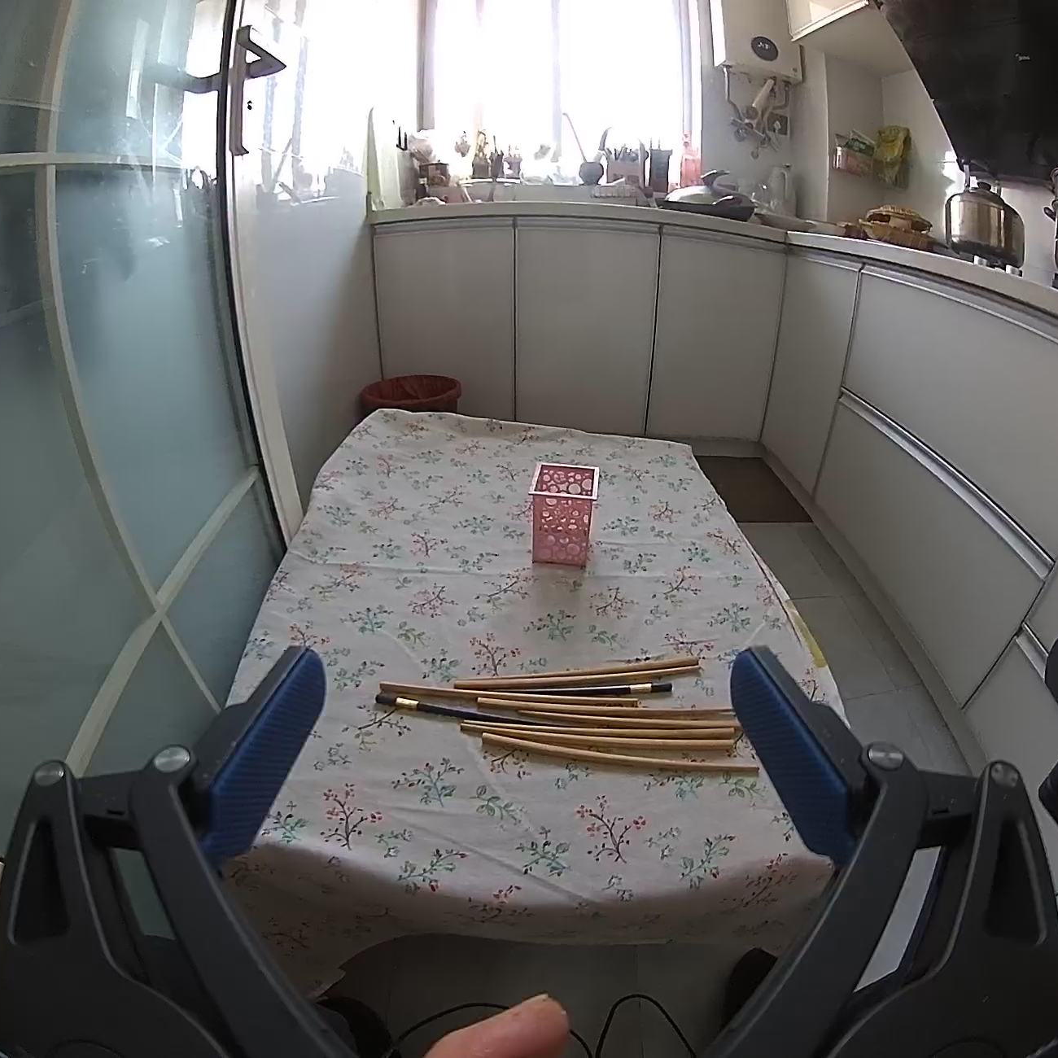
To pick up the pink perforated holder at 565,526, how wide is it across (cm)? Roughly is fine.
7 centimetres
how big is the pink perforated holder at 565,526 lengthwise
In cm, please. Roughly is fine.
12 centimetres
Looking at this photo, what's the depth of the pink perforated holder at 565,526 (cm)? Roughly is fine.
58 centimetres
Can you tell how far the floral tablecloth at 467,570 is from the camera (cm)? Roughly is fine.
60 centimetres
